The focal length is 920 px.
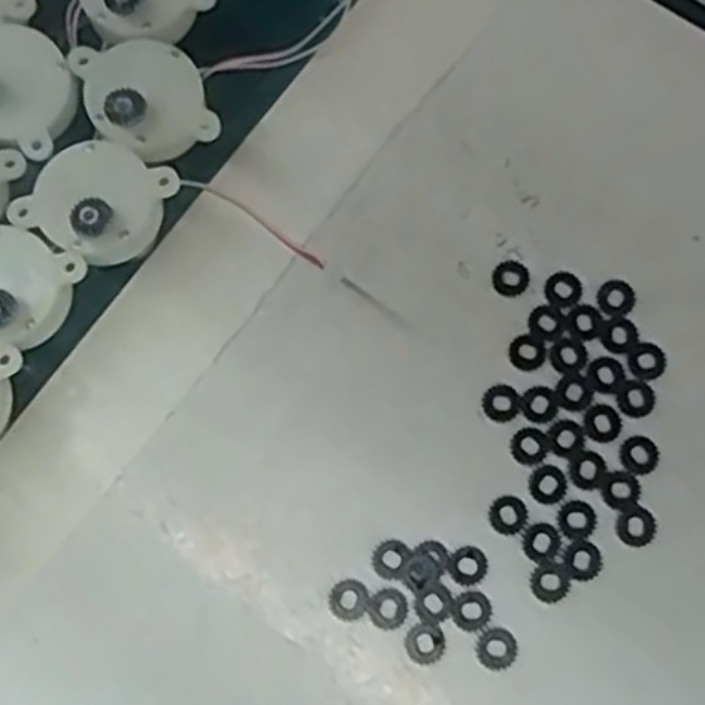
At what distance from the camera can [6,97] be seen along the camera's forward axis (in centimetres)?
25.9

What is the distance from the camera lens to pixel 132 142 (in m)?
0.253

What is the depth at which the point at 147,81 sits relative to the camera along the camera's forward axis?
0.256m

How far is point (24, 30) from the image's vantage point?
0.259 meters

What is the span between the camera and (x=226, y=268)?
269mm

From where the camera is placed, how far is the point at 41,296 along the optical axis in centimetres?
24.6

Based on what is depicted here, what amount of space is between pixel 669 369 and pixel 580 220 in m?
0.050

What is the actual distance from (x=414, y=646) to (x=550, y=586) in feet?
0.128

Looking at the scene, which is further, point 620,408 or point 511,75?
point 511,75

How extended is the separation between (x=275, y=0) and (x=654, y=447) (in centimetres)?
17.4

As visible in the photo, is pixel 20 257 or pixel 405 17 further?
pixel 405 17

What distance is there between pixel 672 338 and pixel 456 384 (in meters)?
0.062

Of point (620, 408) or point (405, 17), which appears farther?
point (405, 17)

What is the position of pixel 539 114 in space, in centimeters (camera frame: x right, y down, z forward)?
(5.6, -7.2, 27.2)

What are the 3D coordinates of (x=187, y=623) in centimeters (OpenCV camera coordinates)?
(-4.4, 7.2, 24.8)

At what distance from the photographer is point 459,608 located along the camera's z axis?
242 mm

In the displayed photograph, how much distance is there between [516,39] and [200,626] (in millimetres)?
194

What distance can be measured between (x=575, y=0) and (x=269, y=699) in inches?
8.77

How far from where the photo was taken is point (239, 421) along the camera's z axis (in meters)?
0.258

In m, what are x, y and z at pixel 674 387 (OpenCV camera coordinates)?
(0.089, 0.010, 0.250)

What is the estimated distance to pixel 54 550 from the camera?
0.830ft
